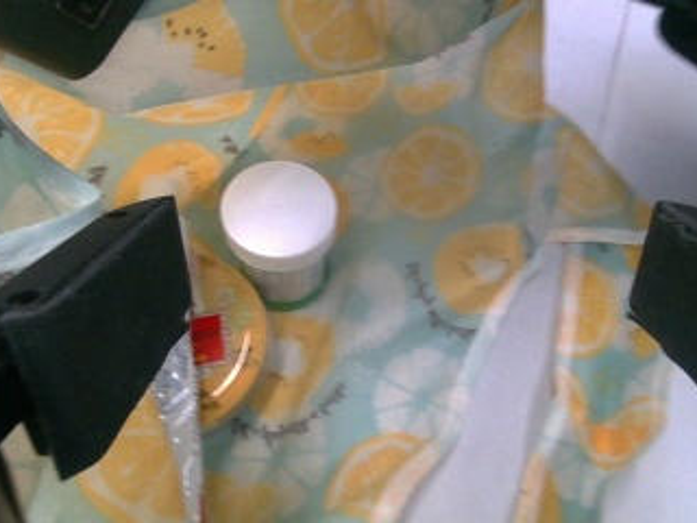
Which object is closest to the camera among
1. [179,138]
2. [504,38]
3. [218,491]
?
[218,491]

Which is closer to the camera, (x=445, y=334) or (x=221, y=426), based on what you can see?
(x=221, y=426)

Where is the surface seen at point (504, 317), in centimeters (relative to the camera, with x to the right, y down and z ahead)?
(7.2, 2.6, 21.5)

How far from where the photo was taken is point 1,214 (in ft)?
0.355

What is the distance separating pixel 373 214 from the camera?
8.99 inches

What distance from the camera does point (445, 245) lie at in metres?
0.215

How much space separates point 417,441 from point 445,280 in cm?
7.0

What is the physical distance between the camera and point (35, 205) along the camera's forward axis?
4.19 inches

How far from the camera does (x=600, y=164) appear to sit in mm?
224

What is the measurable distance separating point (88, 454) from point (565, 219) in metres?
0.220

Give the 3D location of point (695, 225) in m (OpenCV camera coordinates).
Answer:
(0.057, -0.006, 0.073)

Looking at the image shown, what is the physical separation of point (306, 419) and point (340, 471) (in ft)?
0.078

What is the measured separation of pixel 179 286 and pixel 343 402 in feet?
0.391

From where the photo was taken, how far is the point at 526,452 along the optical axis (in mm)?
189

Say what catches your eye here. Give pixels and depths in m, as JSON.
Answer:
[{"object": "foil snack packet", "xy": [179, 406], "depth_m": 0.154}, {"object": "small white-capped jar", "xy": [279, 227], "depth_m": 0.177}]

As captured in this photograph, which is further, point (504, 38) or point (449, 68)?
point (449, 68)

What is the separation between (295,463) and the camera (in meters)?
0.180

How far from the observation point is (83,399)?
65 millimetres
